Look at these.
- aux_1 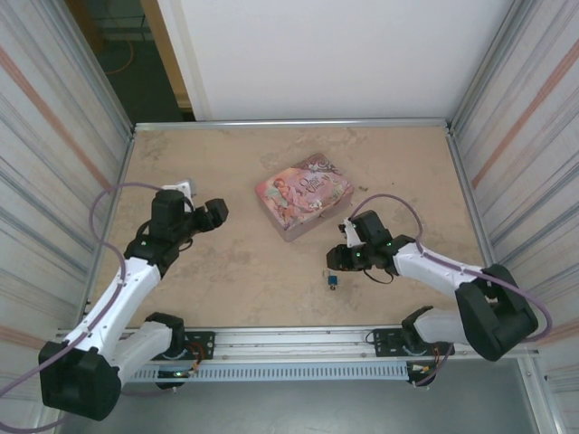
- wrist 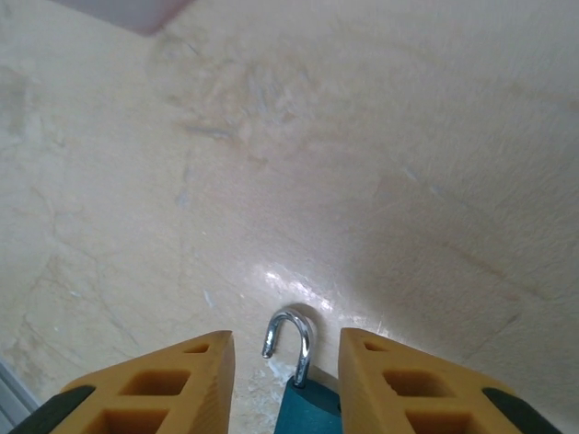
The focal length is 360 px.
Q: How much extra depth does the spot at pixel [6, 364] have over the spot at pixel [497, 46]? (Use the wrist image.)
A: About 185mm
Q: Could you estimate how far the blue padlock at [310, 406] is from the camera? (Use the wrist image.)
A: About 119mm
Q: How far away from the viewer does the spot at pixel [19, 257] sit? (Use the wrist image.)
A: About 247mm
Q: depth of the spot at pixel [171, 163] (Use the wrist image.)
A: About 158mm
